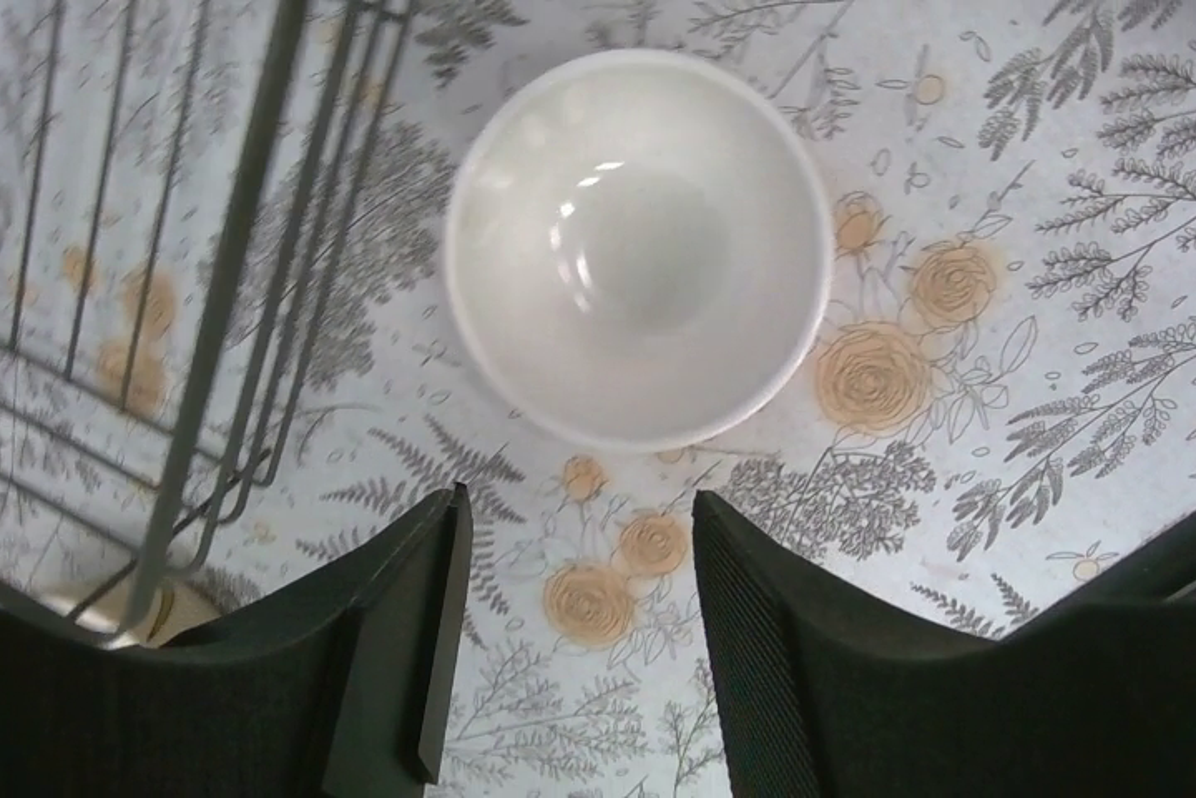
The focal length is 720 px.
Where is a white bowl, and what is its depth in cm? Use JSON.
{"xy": [640, 265], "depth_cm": 26.7}
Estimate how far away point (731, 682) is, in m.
0.108
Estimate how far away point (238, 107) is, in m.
0.289
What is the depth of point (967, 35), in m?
0.226
